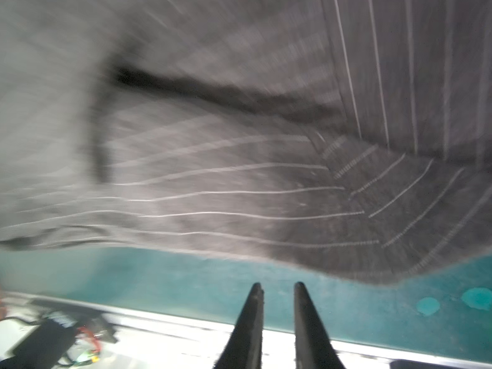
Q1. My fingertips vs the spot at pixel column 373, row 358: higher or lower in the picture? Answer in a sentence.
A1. The fingertips are higher in the picture.

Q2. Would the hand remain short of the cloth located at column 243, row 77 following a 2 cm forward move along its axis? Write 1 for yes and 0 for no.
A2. 1

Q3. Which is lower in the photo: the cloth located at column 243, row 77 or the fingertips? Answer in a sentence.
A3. In the photo, the fingertips appear lower than the cloth located at column 243, row 77.

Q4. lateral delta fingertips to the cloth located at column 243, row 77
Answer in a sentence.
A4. The lateral shift required before the jaws line up with the cloth located at column 243, row 77 is 0.011 m to the left.

